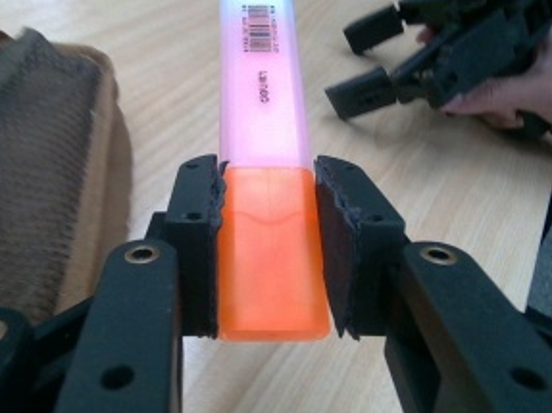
State how much farther from the camera the spot at (431,212) is than the spot at (208,271). 16.6 cm.
For this image, is the camera closer to the spot at (431,383) or not, when compared with the spot at (149,170)? Yep.
Which object, the spot at (243,388) or the spot at (45,24), has more distance to the camera? The spot at (45,24).
Between the spot at (45,24) and the spot at (208,271), what's the distance? 29.3 cm.
Give the depth of the spot at (2,62) relative to the camera. 17.4 cm.
